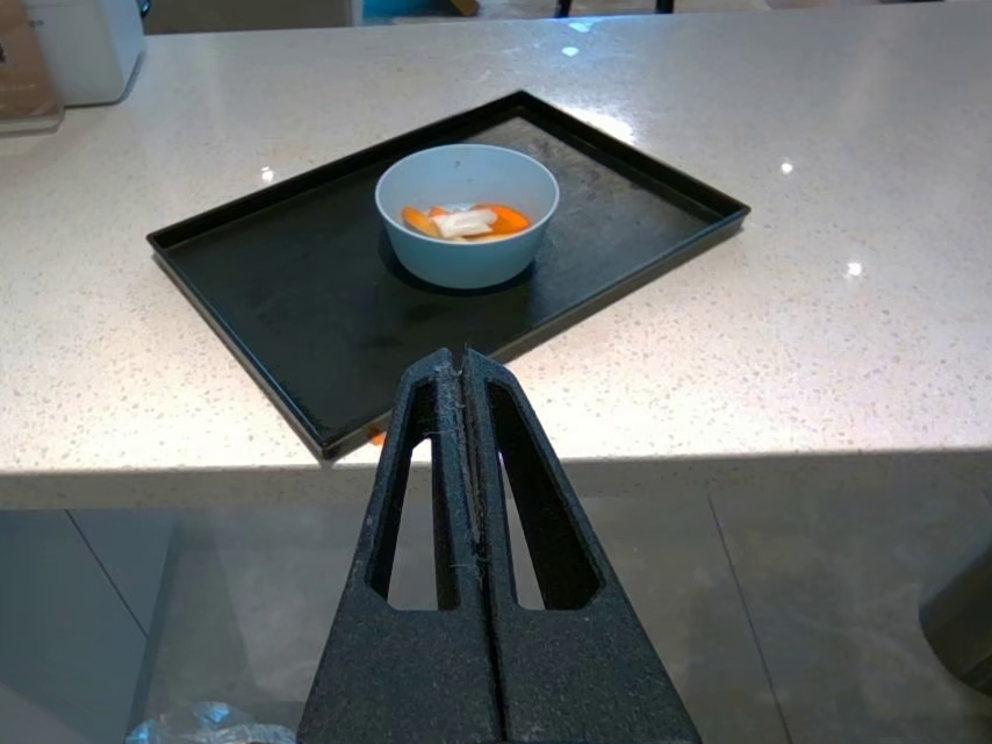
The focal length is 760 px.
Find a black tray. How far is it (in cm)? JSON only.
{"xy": [280, 263], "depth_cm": 54.0}
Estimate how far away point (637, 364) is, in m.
0.472
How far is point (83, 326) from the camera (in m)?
0.511
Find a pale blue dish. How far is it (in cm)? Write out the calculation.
Pixel: (451, 176)
Edges: (382, 216), (551, 216)
Apparent span = 551 - 382 = 169 px
Actual span: about 11.6 cm
Distance = focal length * actual span / apparent span = 760 * 11.6 / 169 = 52.2 cm
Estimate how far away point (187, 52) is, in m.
0.785
